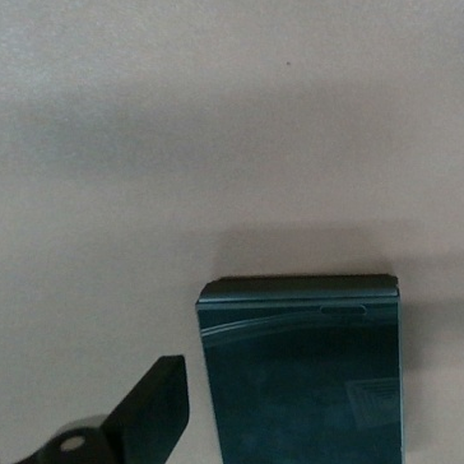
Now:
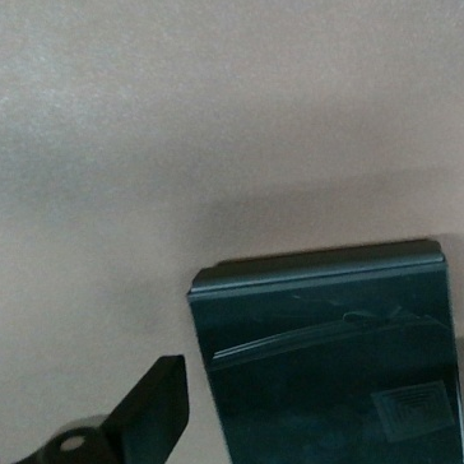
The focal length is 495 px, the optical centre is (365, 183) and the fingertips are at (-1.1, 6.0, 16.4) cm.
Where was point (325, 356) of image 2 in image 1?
[303, 358]
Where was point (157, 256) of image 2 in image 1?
[170, 268]
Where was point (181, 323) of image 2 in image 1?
[186, 323]
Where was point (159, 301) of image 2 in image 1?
[169, 303]
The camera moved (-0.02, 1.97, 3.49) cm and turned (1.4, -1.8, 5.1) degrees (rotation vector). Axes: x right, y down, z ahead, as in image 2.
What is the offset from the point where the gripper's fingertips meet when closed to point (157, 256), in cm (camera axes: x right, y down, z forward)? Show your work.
Same point in image 1: (170, 268)
Lens distortion: small
With the camera's turn undone = (170, 268) rotated by (-1.4, 1.8, -5.1) degrees = (196, 296)
Shift in y = 296 - 256 = 40 px
Pixels from centre = 296 - 183 = 113 px
Depth = (focal length * move down - pixels from centre * move ahead) / shift = (495 * 1.97 - 113 * 3.49) / 40 = (975.15 - 394.37) / 40 = 580.78 / 40 = 14.5 cm
Right of the camera = (x - centre x) * depth / focal length = (157 - 365) * 14.5 / 495 = -6.1 cm
Down from the camera = (y - centre y) * depth / focal length = (256 - 183) * 14.5 / 495 = 2.1 cm
Offset = (right, down, depth) - fingertips = (-6.1, 2.1, 14.5) - (-1.1, 6.0, 16.4) = (-5.0, -3.9, -1.9) cm
Between the fingers? no
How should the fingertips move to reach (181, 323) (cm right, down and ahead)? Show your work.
Same point in image 1: (186, 323)
Lens distortion: small
With the camera's turn undone = (186, 323) rotated by (-1.4, 1.8, -5.1) degrees = (216, 349)
Shift in x = 216 - 181 = 35 px
Pixels from centre = 216 - 365 = -149 px
Depth = (focal length * move right - pixels from centre * move ahead) / shift = (495 * (-0.02) - (-149) * 3.49) / 35 = (-9.9 - (-520.01)) / 35 = 510.11 / 35 = 14.6 cm
Right of the camera = (x - centre x) * depth / focal length = (181 - 365) * 14.6 / 495 = -5.4 cm
Down from the camera = (y - centre y) * depth / focal length = (323 - 183) * 14.6 / 495 = 4.1 cm
Offset = (right, down, depth) - fingertips = (-5.4, 4.1, 14.6) - (-1.1, 6.0, 16.4) = (-4.3, -1.9, -1.8) cm
Between the fingers? no
